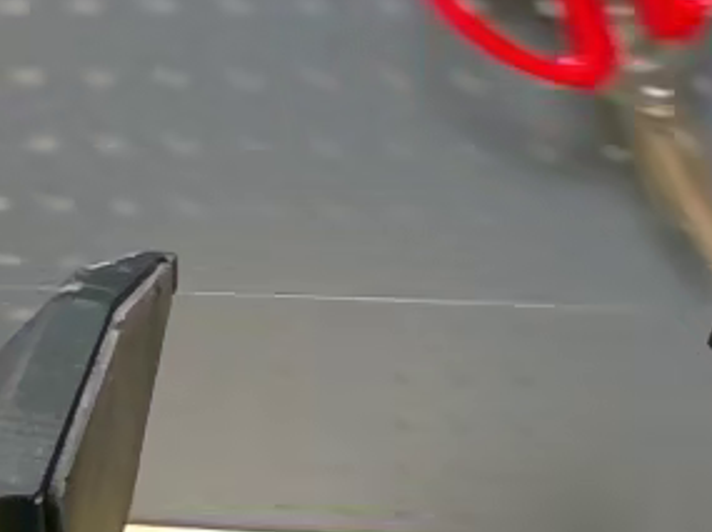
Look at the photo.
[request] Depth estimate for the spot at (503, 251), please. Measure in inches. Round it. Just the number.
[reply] 13
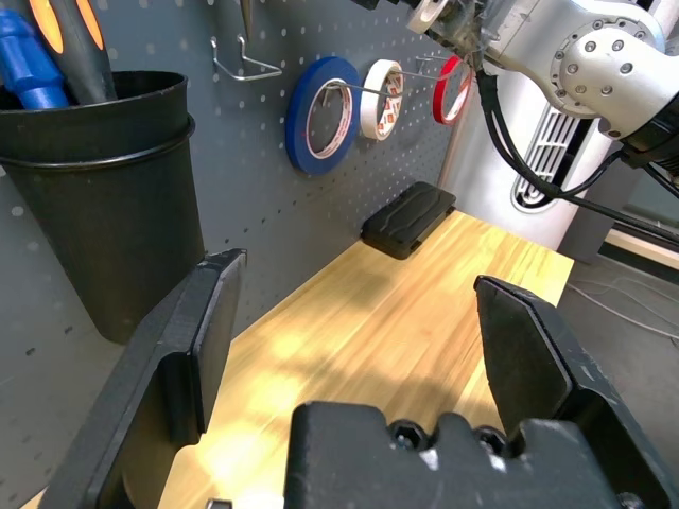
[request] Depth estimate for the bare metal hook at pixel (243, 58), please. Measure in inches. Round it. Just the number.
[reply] 12
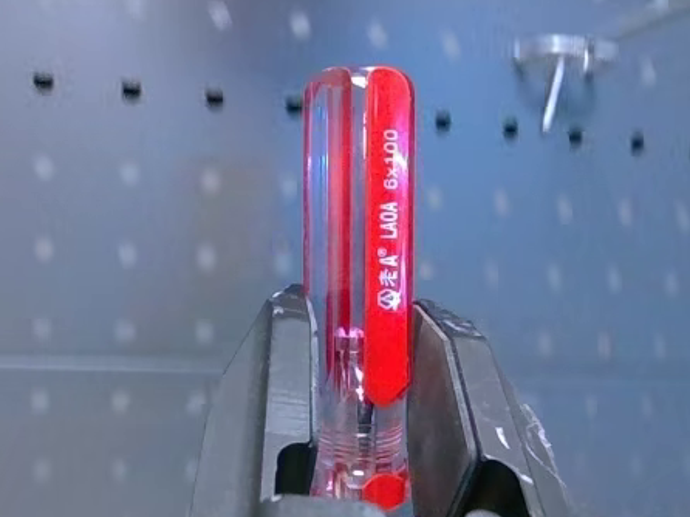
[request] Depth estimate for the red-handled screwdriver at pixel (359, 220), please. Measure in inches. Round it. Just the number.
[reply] 4
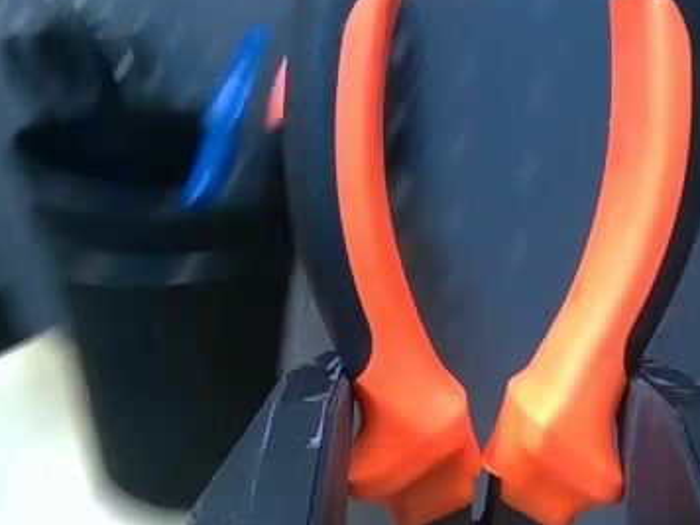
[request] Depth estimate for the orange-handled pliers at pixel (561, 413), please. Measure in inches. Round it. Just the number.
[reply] 5
